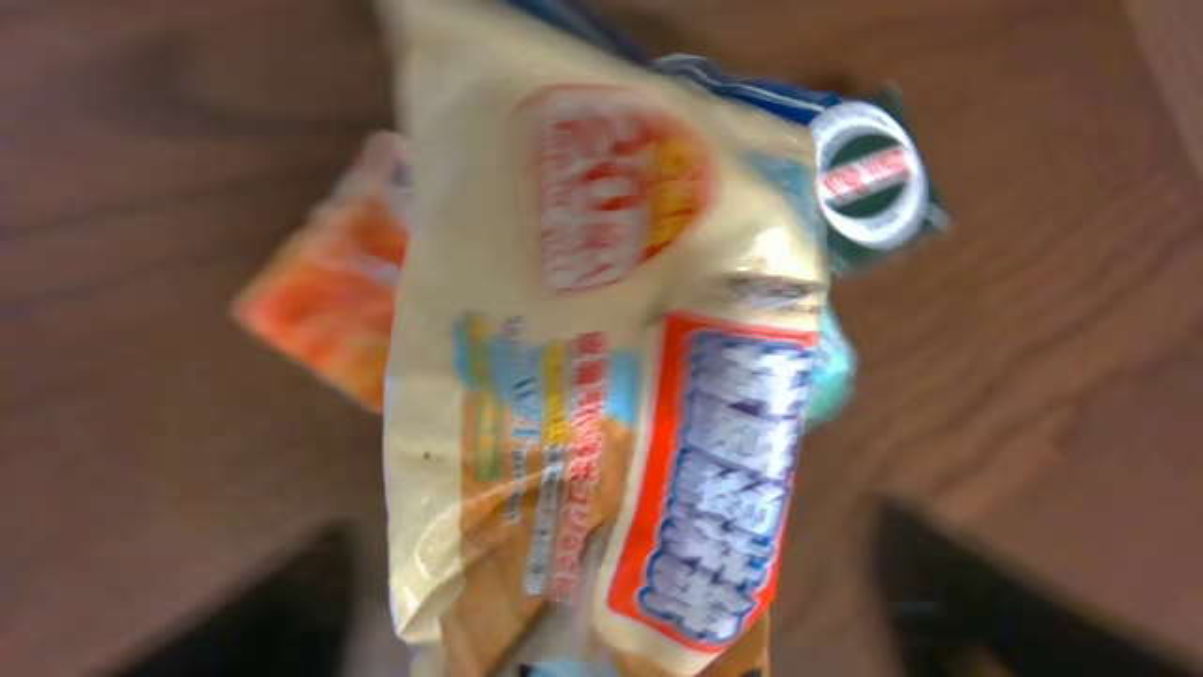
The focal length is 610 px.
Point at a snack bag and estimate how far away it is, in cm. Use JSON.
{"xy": [611, 301], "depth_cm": 13.2}
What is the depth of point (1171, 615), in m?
0.287
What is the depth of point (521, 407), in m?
0.143
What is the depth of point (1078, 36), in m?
0.320
